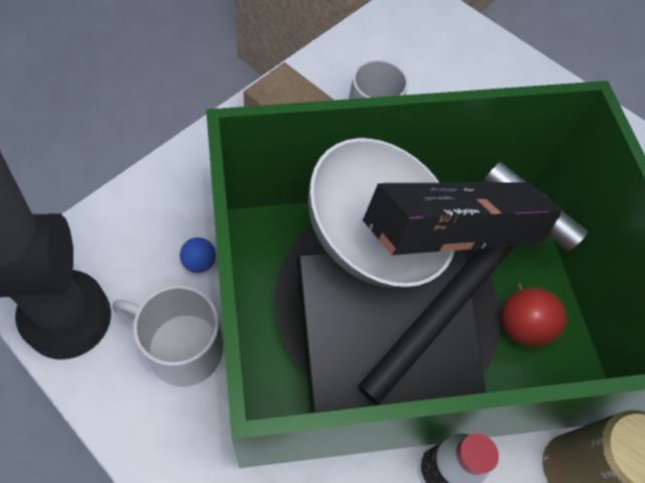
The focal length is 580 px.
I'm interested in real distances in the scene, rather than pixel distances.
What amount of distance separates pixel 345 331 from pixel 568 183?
1.022 ft

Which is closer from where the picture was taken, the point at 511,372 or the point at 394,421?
the point at 394,421

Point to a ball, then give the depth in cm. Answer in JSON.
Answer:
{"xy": [198, 255], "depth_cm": 61.6}

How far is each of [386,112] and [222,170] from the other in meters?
0.174

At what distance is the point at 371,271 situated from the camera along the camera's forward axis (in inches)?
21.59

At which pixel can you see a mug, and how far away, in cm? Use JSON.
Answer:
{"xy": [176, 333], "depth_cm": 60.8}

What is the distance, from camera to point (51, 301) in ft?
1.675

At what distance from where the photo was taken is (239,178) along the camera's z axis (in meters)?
0.633

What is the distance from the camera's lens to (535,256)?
0.696m

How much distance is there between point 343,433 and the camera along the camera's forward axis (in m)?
0.449

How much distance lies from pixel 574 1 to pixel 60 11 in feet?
5.393

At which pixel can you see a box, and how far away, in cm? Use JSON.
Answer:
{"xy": [459, 215], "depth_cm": 48.7}

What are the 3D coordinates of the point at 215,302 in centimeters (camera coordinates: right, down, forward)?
(-11.8, 6.7, 63.3)

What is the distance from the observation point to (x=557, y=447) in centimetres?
56.3

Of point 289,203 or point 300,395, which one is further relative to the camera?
point 289,203

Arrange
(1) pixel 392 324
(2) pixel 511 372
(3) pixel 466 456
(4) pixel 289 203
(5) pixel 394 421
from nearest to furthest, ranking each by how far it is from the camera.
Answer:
(5) pixel 394 421, (3) pixel 466 456, (1) pixel 392 324, (2) pixel 511 372, (4) pixel 289 203

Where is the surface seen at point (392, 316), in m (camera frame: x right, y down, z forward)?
(0.067, 0.072, 0.567)

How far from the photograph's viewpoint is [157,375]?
582 millimetres

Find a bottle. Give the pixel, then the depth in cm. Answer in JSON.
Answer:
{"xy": [459, 460], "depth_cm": 47.5}

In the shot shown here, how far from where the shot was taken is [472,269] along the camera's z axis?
0.575m

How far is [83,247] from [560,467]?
538mm
